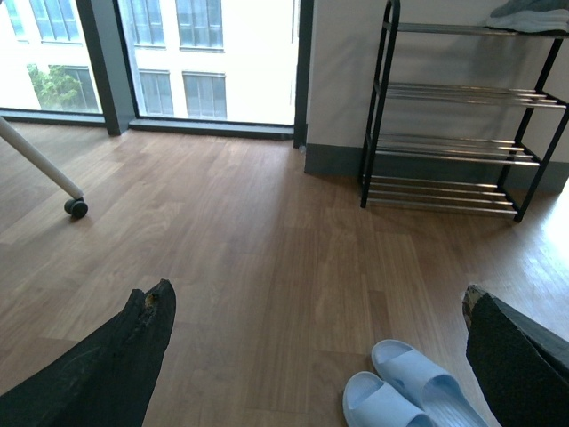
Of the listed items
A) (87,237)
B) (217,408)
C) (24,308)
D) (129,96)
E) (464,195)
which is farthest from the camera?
(129,96)

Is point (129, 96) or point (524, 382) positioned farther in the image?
point (129, 96)

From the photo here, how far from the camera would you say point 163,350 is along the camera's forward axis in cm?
9.2

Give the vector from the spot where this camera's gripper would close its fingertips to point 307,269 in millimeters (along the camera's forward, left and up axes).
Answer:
(758, -46, -102)

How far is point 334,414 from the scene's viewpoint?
57.7 cm

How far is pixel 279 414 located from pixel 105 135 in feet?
4.644

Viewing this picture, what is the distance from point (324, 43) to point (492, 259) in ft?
2.654

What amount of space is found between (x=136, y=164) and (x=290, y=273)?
2.659ft

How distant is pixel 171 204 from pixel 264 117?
0.878 metres

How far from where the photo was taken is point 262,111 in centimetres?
177.9

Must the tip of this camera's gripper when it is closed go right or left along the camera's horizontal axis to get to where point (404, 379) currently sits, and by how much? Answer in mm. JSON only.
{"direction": "right", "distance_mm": 186}

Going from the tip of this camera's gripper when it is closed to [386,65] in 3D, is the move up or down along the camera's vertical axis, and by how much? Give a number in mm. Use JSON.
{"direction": "up", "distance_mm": 413}

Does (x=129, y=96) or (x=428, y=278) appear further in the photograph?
(x=129, y=96)

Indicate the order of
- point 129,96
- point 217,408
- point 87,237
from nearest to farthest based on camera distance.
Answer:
point 217,408 → point 87,237 → point 129,96

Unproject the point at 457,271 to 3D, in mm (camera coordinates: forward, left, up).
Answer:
(878, -429, -132)

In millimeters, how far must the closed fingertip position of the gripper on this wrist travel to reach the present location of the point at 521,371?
51

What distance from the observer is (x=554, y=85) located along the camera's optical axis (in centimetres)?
107.0

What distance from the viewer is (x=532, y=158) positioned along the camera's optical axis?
44.51 inches

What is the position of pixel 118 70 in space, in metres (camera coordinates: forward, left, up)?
(1.582, 0.745, 0.665)

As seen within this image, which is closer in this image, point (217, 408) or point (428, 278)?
point (217, 408)

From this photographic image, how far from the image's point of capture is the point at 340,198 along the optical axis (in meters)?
1.175

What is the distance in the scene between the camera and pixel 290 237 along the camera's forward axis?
0.972 m

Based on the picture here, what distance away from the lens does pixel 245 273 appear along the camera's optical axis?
83.8 cm

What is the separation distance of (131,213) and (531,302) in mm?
1050

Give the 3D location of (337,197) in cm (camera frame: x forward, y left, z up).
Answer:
(118.6, -17.6, 7.2)

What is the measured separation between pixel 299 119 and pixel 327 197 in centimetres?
48.7

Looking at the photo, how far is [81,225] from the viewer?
97.3 centimetres
